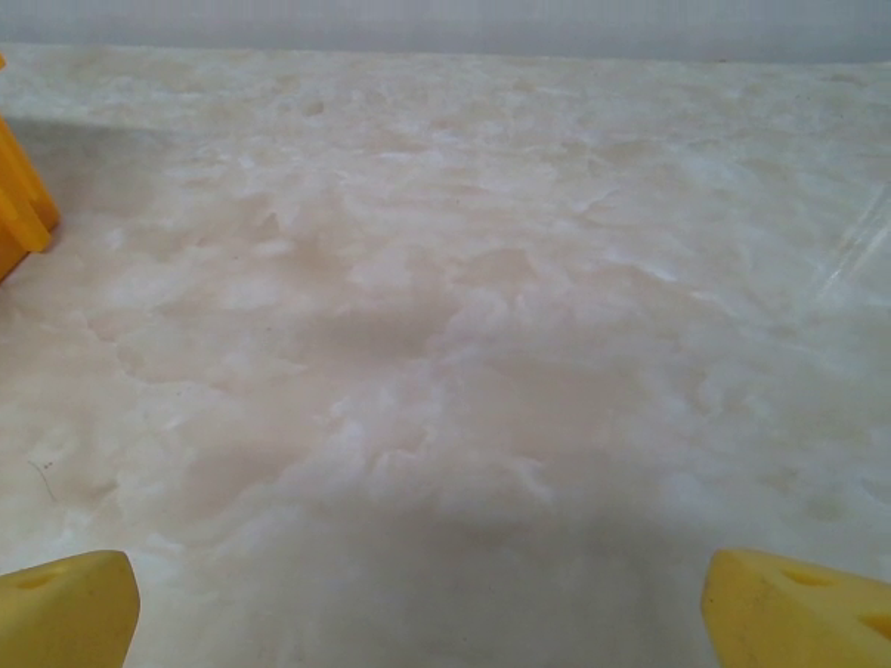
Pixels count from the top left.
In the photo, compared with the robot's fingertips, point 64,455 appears higher.
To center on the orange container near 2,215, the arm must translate left.
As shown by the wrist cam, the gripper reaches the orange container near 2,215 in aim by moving up.
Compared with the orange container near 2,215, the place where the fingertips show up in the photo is lower.
